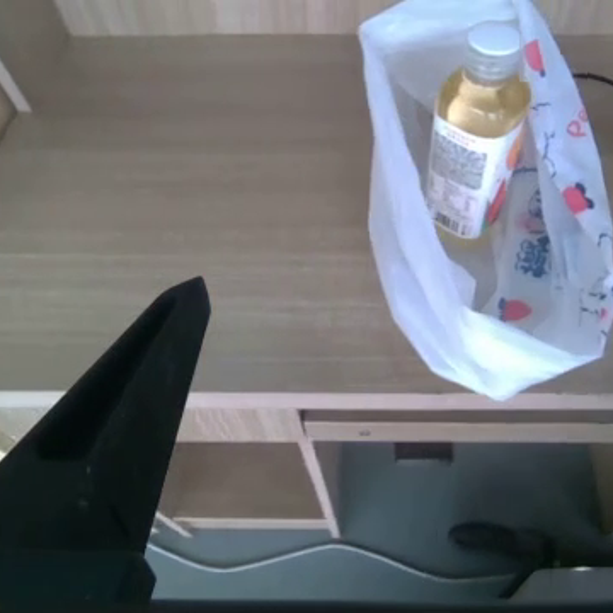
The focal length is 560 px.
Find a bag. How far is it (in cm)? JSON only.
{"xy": [542, 288], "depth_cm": 46.6}
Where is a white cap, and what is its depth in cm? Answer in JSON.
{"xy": [492, 62], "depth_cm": 36.1}
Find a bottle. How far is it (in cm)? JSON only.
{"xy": [481, 108], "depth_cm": 38.5}
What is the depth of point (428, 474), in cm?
110.4
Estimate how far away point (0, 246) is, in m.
0.499
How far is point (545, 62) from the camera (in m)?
0.468
